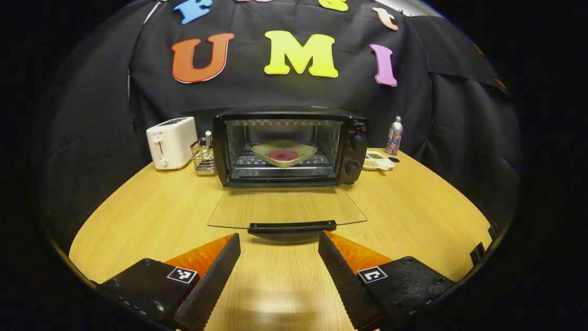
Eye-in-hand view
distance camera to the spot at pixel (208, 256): 3.6in.
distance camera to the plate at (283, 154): 16.3in.
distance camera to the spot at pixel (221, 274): 3.2in.
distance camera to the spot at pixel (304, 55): 22.9in.
